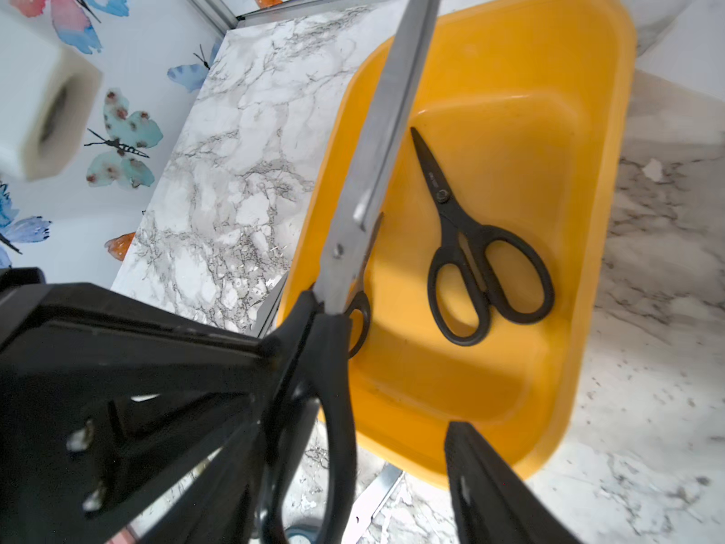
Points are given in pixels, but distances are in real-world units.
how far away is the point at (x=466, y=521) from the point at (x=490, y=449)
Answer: 0.6 inches
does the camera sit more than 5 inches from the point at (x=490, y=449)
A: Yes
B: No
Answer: B: No
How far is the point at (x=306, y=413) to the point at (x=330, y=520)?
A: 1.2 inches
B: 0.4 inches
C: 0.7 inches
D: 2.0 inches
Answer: A: 1.2 inches
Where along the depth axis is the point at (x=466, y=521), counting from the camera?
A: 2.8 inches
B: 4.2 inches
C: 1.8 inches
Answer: A: 2.8 inches
